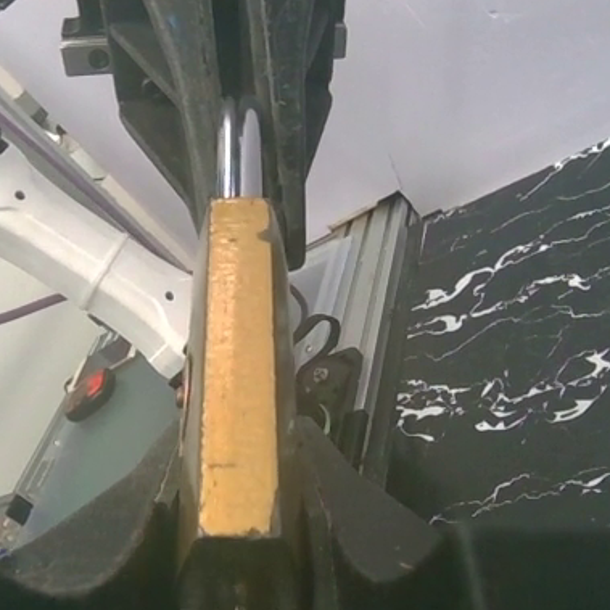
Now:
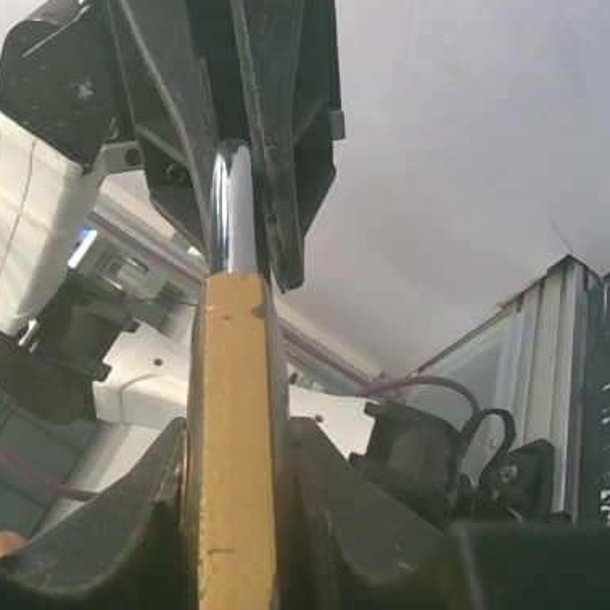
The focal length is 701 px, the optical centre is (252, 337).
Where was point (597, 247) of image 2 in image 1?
[424, 188]
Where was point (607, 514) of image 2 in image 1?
[400, 412]
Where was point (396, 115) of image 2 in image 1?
hidden
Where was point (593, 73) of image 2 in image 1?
[453, 24]
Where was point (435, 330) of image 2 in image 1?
hidden
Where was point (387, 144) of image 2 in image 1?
hidden
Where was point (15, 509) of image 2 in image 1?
out of view
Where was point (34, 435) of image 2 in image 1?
out of view
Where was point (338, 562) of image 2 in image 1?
on the gripper
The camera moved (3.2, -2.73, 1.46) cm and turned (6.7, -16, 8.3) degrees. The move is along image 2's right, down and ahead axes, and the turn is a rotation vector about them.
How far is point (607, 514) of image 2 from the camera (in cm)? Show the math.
Match in image 1: (400, 412)
Lens distortion: small
Without the rotation = (400, 412) rotated by (-6.7, 16, -8.3) degrees = (646, 469)
Disparity in y = 469 - 514 = -45 px
Pixels from centre = 469 - 337 = 132 px
Depth = (focal length * move down - pixels from centre * move ahead) / disparity = (701 * (-2.73) - 132 * 1.46) / (-45) = (-1913.73 - 192.72) / (-45) = -2106.45 / (-45) = 46.8 cm
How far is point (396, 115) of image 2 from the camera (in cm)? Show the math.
Match in image 1: hidden, so can't triangulate
Estimated depth ~ 64.3 cm
